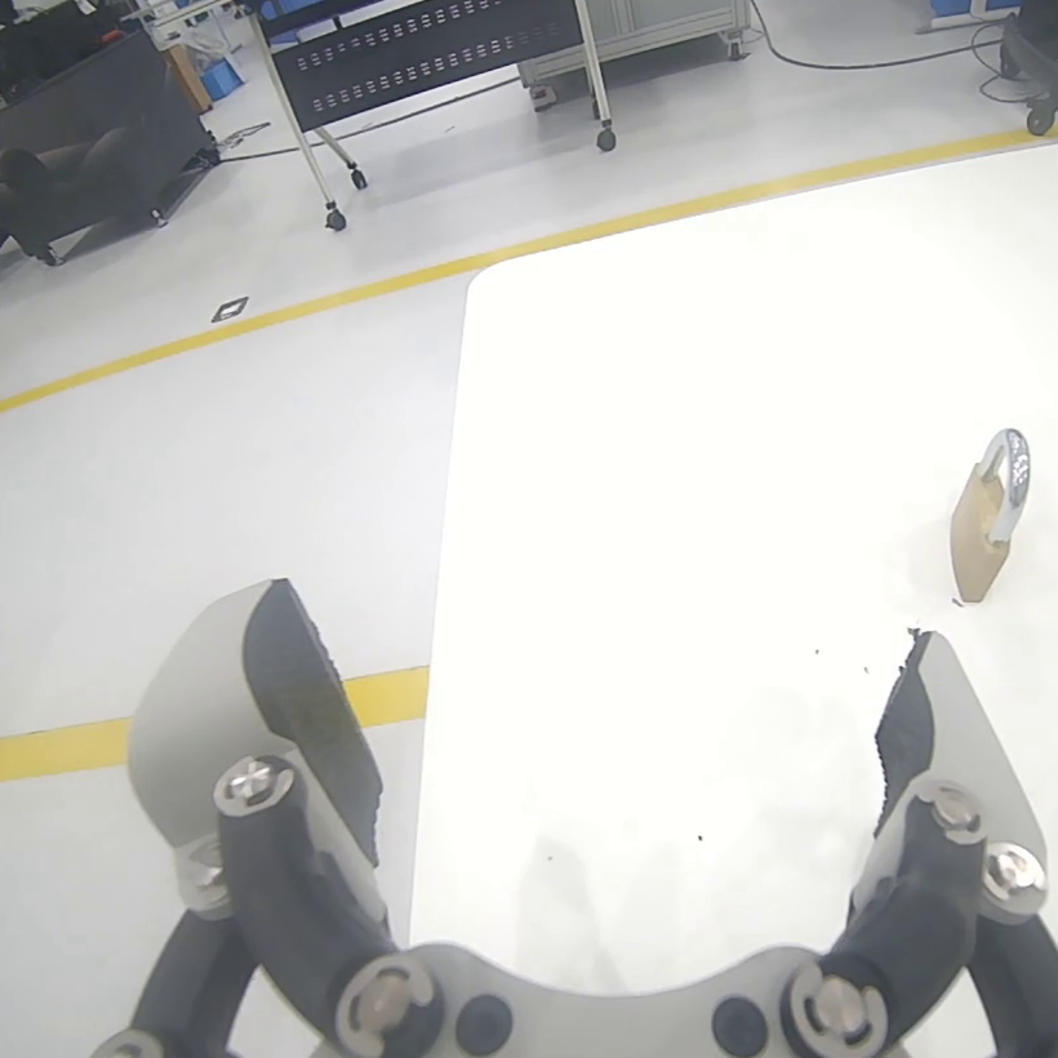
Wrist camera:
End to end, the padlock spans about sixty-six millimetres.
